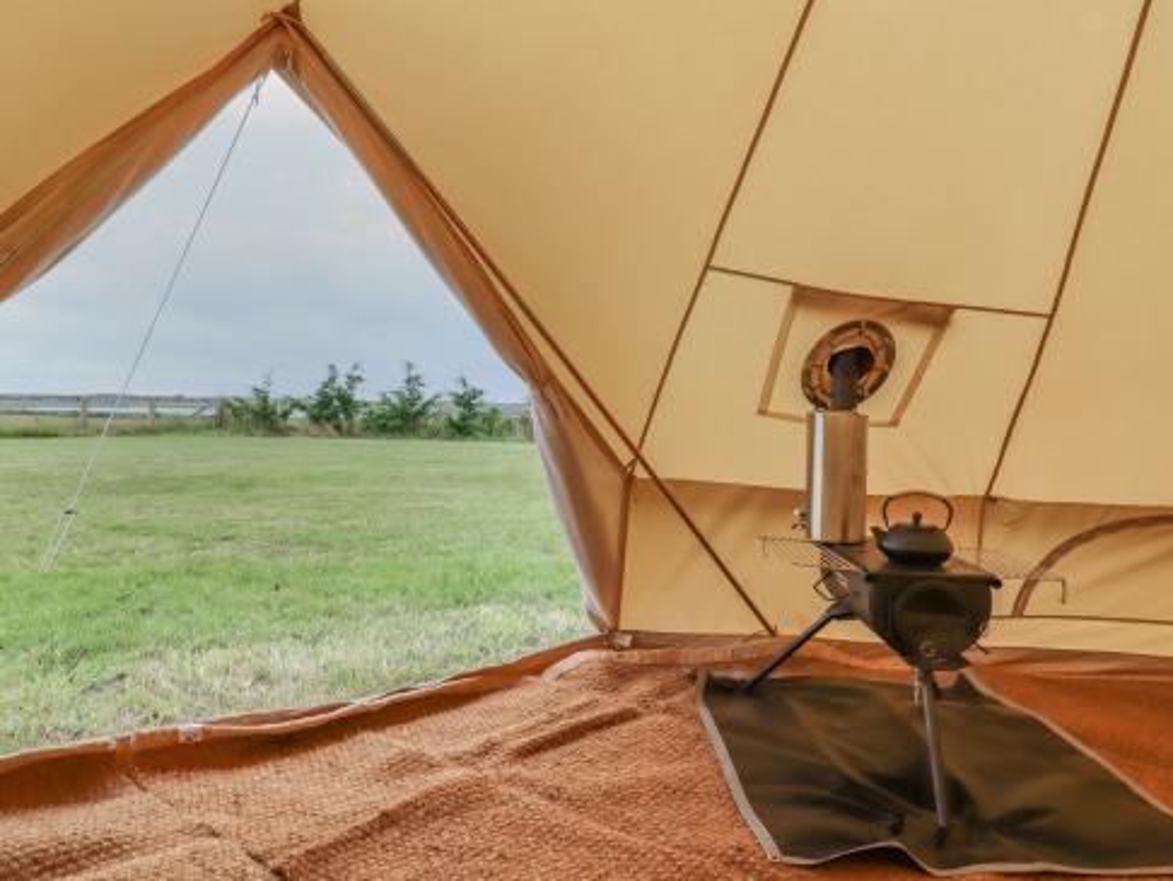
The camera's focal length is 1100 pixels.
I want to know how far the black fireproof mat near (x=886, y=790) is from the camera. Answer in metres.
1.81

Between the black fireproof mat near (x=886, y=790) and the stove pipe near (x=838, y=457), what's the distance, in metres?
0.57

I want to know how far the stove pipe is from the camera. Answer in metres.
1.98

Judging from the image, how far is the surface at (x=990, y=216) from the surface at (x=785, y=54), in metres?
0.57

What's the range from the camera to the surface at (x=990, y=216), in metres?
2.33

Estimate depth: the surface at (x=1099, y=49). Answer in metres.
2.16

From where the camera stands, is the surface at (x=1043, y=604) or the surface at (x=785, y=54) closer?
surface at (x=785, y=54)

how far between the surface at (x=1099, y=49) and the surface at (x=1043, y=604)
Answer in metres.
1.27

